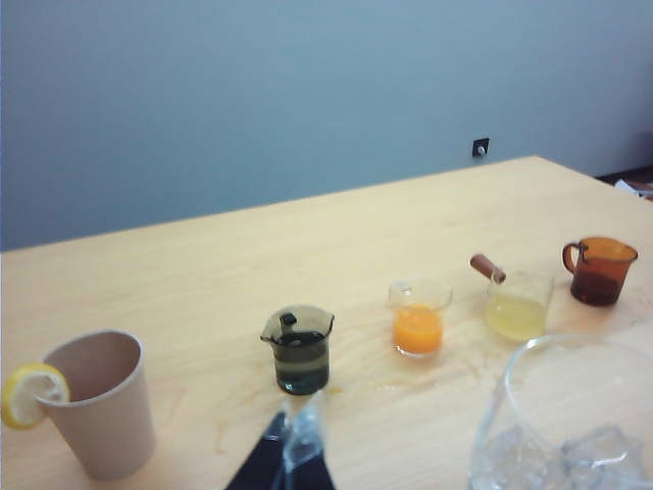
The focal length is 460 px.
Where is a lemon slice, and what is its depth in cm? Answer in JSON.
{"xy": [35, 380], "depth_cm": 30.3}
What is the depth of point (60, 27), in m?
1.420
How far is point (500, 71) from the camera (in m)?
2.233
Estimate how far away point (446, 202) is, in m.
0.784
